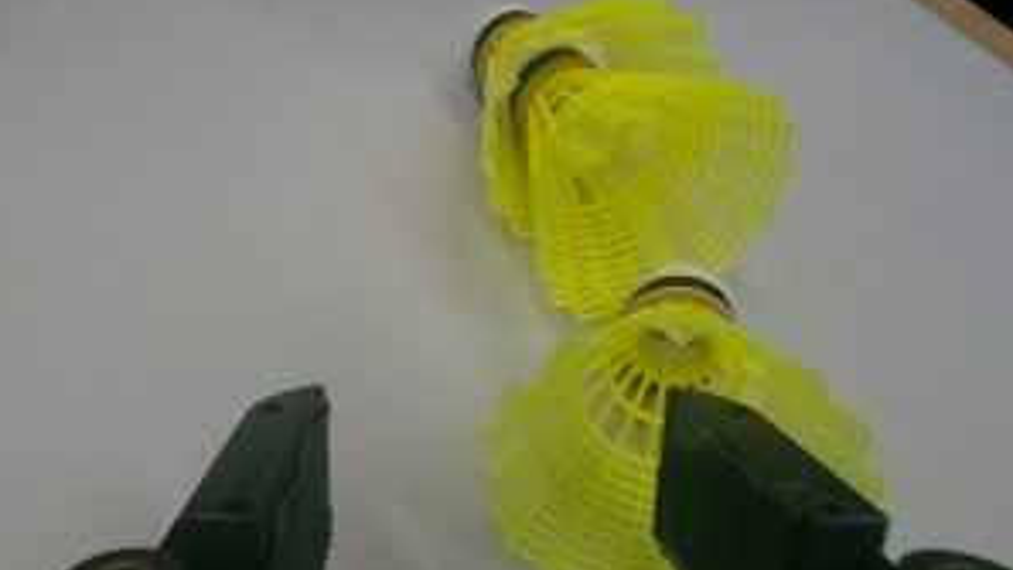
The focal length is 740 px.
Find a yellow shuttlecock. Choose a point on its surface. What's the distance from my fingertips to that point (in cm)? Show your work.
Where the fingertips would meet: at (490, 439), depth ≈ 11.2 cm
Yellow shuttlecock: at (636, 145), depth ≈ 19.9 cm
Forward = object depth - fingertip depth = 19.9 - 11.2 = 8.7 cm
Right of the fingertips ≈ 4.6 cm
Down from the fingertips ≈ -7.4 cm
Total distance = √(forward² + right² + down²) = √(8.7² + 4.6² + (-7.4)²) = 12.3 cm
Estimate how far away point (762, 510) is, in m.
0.076
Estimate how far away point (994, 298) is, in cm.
22.9
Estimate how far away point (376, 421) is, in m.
0.161
